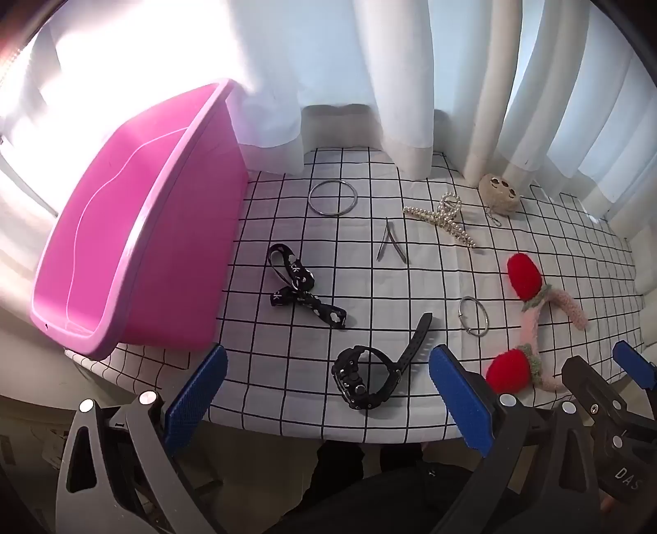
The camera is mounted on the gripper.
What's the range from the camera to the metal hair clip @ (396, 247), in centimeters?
32.8

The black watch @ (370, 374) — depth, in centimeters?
27.1

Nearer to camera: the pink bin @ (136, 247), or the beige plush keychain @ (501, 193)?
pink bin

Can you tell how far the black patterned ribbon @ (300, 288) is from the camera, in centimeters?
30.6

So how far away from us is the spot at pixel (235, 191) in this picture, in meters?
0.350

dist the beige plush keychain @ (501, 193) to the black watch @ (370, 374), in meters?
0.327

